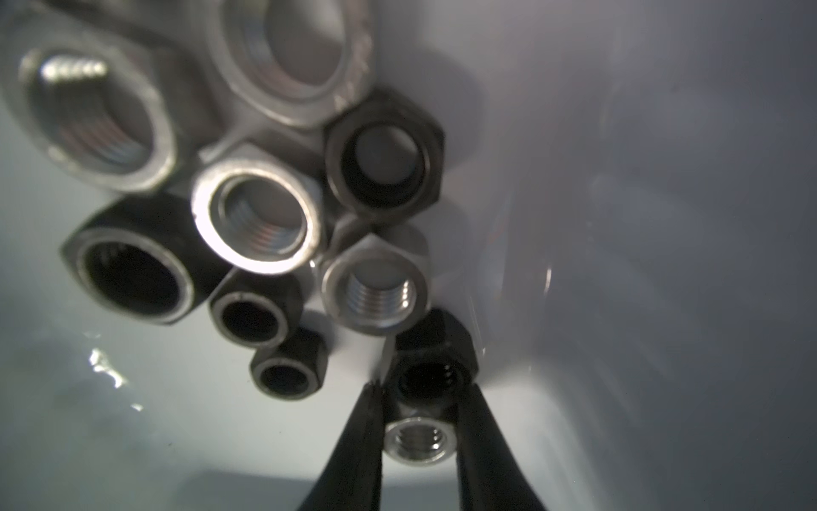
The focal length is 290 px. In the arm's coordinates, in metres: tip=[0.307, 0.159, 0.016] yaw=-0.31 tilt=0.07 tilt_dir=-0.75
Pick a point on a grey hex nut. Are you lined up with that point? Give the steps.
Grey hex nut: pixel (109, 100)
Spot straight below the gripper: (408, 411)
Offset right in the picture ≈ -0.055 m
Offset up in the picture ≈ 0.087 m
Picture right, in the arm's axes = (cos(yaw), sin(yaw)) = (cos(-0.31), sin(-0.31)) = (0.952, -0.305)
Picture up, in the arm's axes = (-sin(yaw), cos(yaw)) = (0.305, 0.952)
Move = offset right × picture right + offset up × picture up = -0.055 × (0.952, -0.305) + 0.087 × (0.305, 0.952) = (-0.026, 0.100) m
Target = tip + move = (0.307, 0.159) + (-0.026, 0.100) = (0.281, 0.259) m
Distance to move = √((-0.026)² + 0.100²) = 0.103 m
Lined up (within 0.02 m)? 0.103 ≥ 0.02, so no
